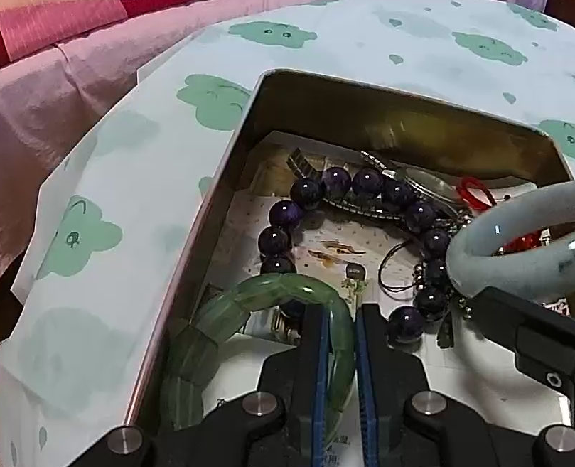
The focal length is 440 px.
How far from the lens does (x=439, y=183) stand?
0.199 metres

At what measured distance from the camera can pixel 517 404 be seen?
13.9 cm

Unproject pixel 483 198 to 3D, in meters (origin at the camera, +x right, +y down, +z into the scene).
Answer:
(0.096, -0.016, 0.200)

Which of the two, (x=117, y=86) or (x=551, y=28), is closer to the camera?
(x=551, y=28)

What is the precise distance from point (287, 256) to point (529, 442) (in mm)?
117

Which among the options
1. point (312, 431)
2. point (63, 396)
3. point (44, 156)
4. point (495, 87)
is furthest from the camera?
point (44, 156)

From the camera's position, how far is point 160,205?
7.40 inches

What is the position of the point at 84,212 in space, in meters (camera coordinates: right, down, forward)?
(-0.092, -0.008, 0.183)

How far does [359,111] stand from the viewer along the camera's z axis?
20.2 centimetres

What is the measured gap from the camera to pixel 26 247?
26.62 inches

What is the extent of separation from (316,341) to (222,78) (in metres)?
0.200

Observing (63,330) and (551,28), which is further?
(551,28)

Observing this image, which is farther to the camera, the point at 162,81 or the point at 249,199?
the point at 162,81

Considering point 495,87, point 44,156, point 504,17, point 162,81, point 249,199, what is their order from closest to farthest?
point 249,199 < point 162,81 < point 495,87 < point 504,17 < point 44,156

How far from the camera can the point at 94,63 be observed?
582 millimetres

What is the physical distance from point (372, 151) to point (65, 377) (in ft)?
0.573

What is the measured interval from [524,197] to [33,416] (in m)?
0.205

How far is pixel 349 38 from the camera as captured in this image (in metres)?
0.306

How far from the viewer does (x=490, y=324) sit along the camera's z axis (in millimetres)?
116

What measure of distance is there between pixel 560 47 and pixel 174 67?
1.182 feet

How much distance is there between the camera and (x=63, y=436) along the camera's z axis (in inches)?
4.92

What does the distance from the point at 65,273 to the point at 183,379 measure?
77mm

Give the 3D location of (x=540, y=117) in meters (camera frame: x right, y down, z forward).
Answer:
(0.181, -0.082, 0.269)
